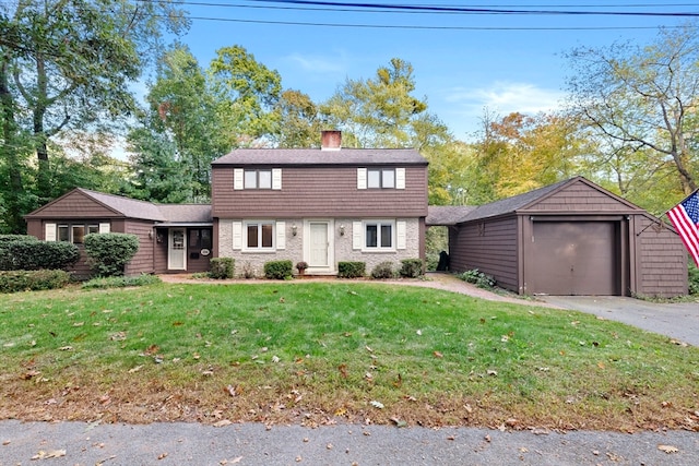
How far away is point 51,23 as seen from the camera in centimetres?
524

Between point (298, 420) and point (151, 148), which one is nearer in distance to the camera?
point (298, 420)

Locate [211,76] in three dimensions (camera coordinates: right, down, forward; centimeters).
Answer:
(-994, -1123, 2389)

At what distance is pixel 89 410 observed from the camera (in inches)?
122

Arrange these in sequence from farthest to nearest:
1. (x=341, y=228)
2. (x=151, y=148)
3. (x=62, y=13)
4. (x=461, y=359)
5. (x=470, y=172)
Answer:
(x=470, y=172)
(x=151, y=148)
(x=341, y=228)
(x=62, y=13)
(x=461, y=359)

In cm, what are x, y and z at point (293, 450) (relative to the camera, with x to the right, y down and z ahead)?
(-43, 168, 256)

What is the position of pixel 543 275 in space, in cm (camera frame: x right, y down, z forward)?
(593, 130, 1016)

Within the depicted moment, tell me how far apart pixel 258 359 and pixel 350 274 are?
29.1 feet

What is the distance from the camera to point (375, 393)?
3.36m

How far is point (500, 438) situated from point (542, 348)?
7.57ft

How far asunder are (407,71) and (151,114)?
1792 centimetres

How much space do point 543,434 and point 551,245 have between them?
28.8 ft

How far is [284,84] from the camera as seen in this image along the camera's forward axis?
27.3 m

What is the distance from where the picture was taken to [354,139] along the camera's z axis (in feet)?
78.5

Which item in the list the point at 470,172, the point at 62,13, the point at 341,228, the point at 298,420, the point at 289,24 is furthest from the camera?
the point at 470,172

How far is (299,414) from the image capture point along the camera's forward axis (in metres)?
3.06

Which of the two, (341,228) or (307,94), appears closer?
(341,228)

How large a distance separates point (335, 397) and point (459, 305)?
188 inches

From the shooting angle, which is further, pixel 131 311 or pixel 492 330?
pixel 131 311

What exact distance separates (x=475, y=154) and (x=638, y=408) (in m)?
23.0

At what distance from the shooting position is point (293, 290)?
29.1 ft

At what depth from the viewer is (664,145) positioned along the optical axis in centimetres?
1554

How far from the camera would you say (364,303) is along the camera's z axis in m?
7.28
